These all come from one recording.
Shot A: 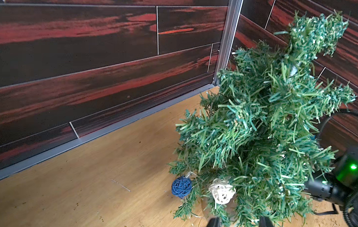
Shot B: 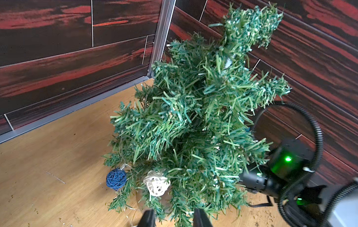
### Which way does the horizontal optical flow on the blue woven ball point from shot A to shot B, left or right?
left

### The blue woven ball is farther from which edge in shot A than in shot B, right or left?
left

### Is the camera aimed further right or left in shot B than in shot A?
right

